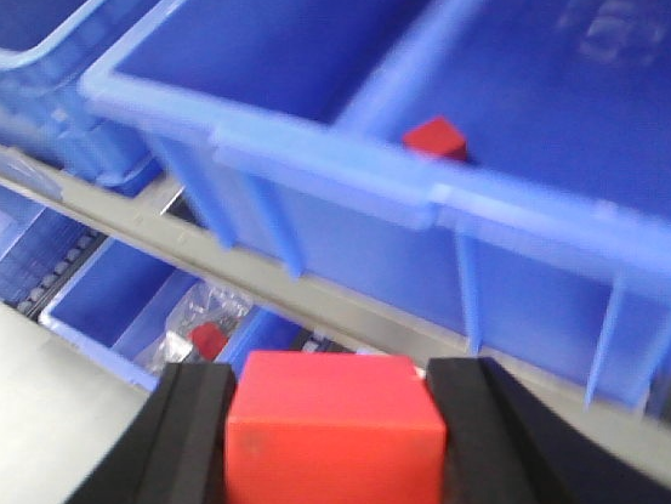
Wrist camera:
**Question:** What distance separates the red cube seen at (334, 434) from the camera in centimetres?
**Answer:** Roughly 9.4 cm

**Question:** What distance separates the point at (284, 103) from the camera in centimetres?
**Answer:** Roughly 53.8 cm

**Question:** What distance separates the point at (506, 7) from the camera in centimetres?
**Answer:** Roughly 58.4 cm

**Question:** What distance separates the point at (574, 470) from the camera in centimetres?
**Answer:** Roughly 7.7 cm

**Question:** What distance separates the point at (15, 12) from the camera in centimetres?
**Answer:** Roughly 74.9 cm

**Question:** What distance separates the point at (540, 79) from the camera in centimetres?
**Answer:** Roughly 52.4 cm

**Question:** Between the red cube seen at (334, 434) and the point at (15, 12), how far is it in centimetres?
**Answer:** Roughly 83.8 cm

